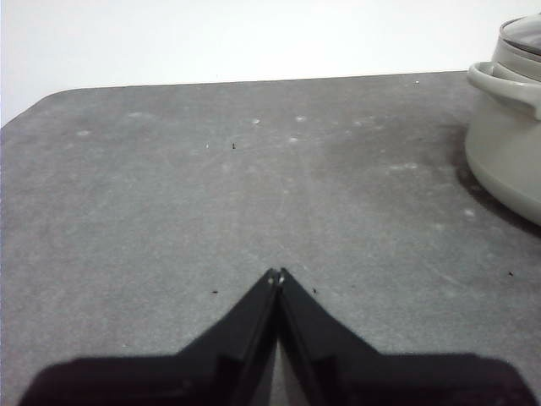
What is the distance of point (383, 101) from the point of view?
60.3 cm

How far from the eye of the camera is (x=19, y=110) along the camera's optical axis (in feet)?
2.346

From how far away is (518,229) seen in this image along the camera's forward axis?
1.077ft

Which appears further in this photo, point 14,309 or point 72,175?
point 72,175

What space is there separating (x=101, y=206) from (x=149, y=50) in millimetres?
408

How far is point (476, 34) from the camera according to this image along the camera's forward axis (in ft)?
2.308

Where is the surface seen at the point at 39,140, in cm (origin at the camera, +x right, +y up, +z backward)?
(-31.9, 8.4, -51.9)

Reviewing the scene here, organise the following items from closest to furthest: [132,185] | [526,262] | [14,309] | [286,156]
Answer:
[14,309] → [526,262] → [132,185] → [286,156]

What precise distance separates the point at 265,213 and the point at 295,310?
26.5 cm

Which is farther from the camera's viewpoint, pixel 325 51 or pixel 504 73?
pixel 325 51

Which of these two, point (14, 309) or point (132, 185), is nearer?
point (14, 309)

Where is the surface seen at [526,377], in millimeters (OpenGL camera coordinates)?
(142, -99, -218)

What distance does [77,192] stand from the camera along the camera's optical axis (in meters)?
0.404

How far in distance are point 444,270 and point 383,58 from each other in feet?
1.764

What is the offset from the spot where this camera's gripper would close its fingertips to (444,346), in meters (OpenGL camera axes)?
(0.103, -0.061, -0.105)

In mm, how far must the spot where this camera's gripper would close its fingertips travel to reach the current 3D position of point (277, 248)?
187

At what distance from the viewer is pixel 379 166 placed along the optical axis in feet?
1.410

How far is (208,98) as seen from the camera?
645mm

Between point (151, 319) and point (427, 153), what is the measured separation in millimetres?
351

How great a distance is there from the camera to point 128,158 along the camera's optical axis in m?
0.466

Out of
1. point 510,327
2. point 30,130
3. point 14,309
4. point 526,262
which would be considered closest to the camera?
point 510,327

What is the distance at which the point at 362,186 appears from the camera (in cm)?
39.6

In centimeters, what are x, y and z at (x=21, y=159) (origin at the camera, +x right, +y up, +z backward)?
(-31.3, 5.4, -47.3)

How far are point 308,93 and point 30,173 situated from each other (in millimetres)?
423

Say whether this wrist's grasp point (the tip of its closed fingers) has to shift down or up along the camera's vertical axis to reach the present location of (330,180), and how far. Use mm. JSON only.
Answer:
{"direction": "up", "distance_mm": 51}

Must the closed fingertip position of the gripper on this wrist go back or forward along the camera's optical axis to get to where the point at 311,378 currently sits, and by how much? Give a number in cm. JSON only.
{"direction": "back", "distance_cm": 5.9}

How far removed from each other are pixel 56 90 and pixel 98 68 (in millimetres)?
92
